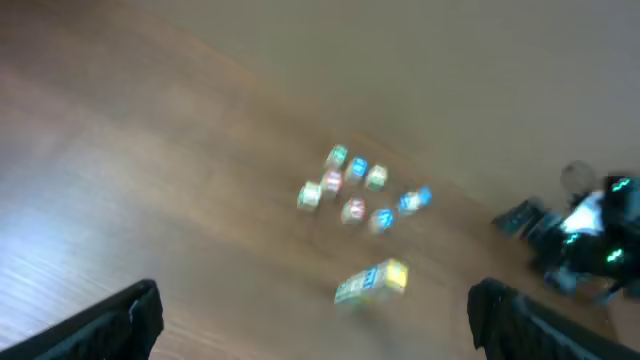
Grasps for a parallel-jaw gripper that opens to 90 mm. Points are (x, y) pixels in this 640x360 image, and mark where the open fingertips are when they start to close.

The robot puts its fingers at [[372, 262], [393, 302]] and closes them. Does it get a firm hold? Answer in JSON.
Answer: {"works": true}

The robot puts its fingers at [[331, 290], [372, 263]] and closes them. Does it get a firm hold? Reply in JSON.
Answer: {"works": false, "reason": "slips"}

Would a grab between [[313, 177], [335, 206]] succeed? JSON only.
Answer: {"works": true}

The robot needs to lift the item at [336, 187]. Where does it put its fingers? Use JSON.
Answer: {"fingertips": [[295, 190], [334, 204]]}

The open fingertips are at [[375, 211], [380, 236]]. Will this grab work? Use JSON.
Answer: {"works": true}

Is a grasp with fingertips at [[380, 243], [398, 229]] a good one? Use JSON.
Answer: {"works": false, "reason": "misses"}

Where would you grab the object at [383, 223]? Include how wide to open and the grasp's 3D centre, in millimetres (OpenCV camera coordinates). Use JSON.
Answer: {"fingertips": [[370, 214], [386, 232]], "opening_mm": 49, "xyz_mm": [116, 87, 663]}

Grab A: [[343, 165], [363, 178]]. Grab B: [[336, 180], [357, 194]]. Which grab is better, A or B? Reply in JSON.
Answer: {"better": "A", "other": "misses"}

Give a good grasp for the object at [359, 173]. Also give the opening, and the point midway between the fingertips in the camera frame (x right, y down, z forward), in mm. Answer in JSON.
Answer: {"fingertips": [[345, 165], [359, 184]], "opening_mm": 54, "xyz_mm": [67, -13, 705]}

